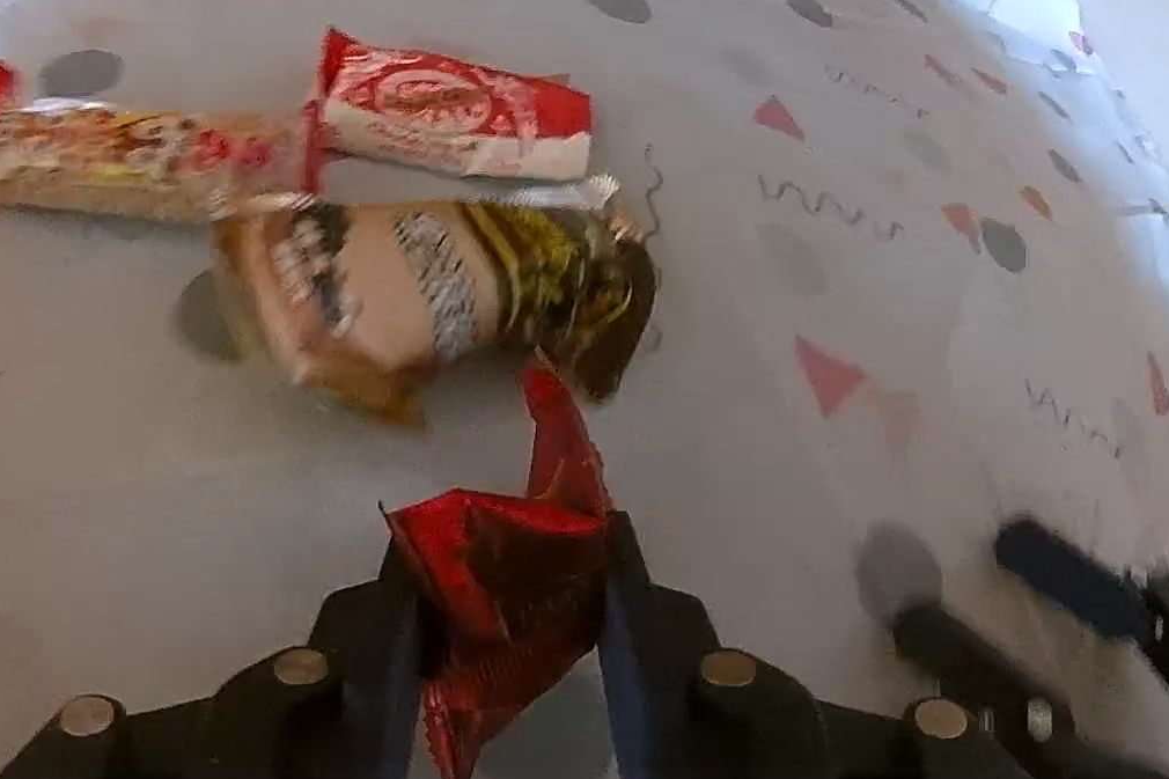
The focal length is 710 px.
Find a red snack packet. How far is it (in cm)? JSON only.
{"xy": [441, 112], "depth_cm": 20.6}
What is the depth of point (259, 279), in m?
0.141
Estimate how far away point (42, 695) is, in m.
0.106
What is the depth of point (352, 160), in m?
0.207
